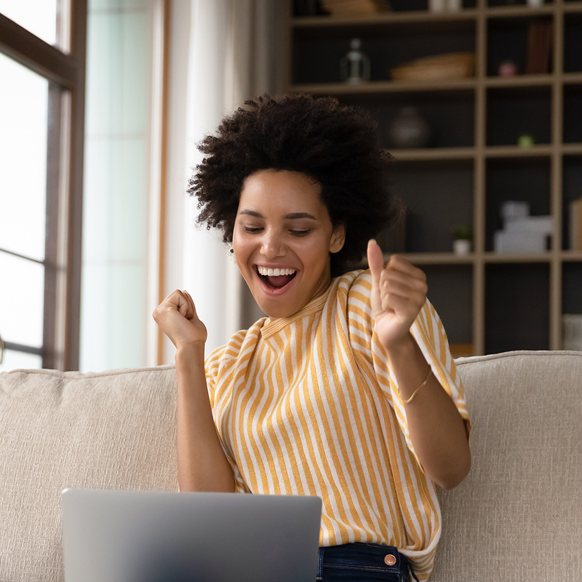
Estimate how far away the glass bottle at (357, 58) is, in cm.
460.2
